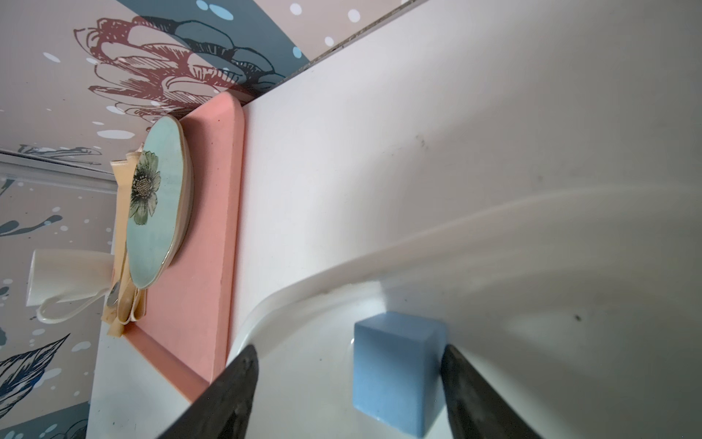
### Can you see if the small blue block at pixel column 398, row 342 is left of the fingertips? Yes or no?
No

